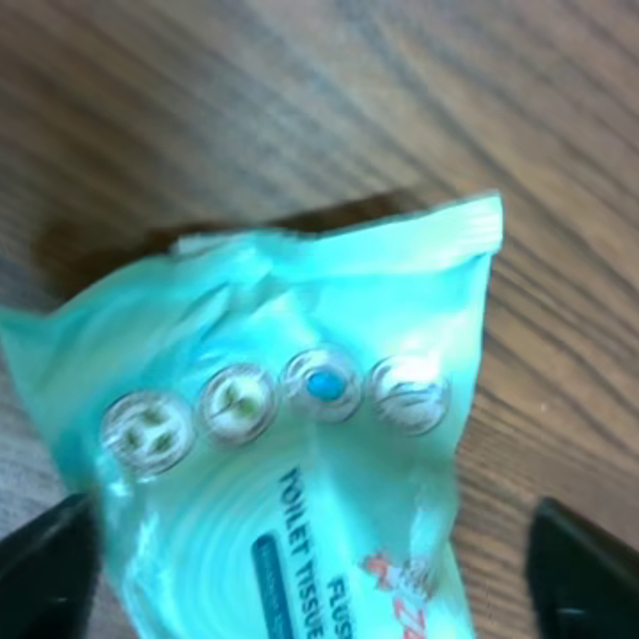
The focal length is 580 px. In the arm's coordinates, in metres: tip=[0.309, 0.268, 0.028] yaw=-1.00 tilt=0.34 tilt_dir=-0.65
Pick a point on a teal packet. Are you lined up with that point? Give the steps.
Teal packet: at (245, 384)
Going straight down, the gripper lands at: (307, 528)
Offset right in the image: about -0.009 m
Offset up in the image: about 0.023 m
Image right, in the arm's axes = (cos(yaw), sin(yaw)) = (cos(-1.00), sin(-1.00)) = (0.540, -0.841)
Image up, in the arm's axes = (-sin(yaw), cos(yaw)) = (0.841, 0.540)
Move = offset right * image right + offset up * image up = -0.009 * (0.540, -0.841) + 0.023 * (0.841, 0.540) = (0.014, 0.020) m
Target = tip + move = (0.309, 0.268) + (0.014, 0.020) = (0.323, 0.288) m
Length of the move = sqrt(0.014^2 + 0.020^2) = 0.024 m
Lined up (within 0.02 m)? 0.024 >= 0.02, so no
